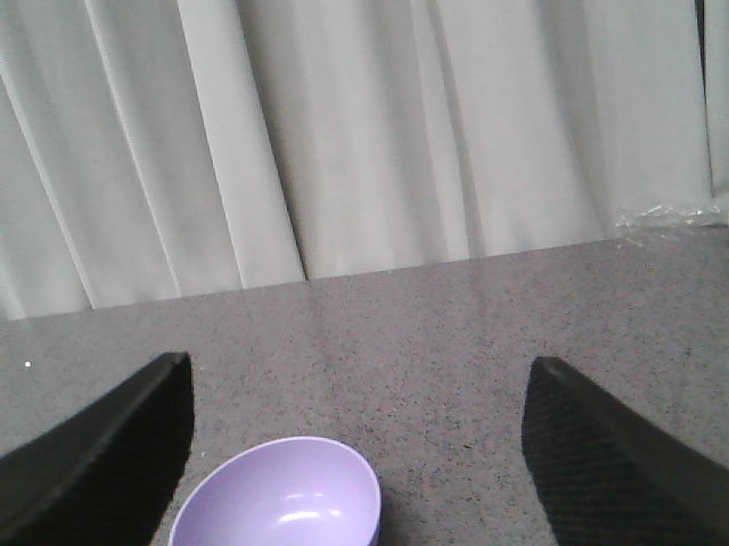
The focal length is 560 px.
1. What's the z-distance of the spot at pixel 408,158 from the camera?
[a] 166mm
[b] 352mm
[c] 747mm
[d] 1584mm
c
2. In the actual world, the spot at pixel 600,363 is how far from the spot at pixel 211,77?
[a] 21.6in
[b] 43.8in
a
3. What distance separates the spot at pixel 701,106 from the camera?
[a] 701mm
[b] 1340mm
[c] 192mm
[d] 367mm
a
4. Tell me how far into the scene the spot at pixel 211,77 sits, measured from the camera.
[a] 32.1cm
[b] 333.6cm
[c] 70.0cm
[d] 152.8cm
c
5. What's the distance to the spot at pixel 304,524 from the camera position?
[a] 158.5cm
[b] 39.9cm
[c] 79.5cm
b
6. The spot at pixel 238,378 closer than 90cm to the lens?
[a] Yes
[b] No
a
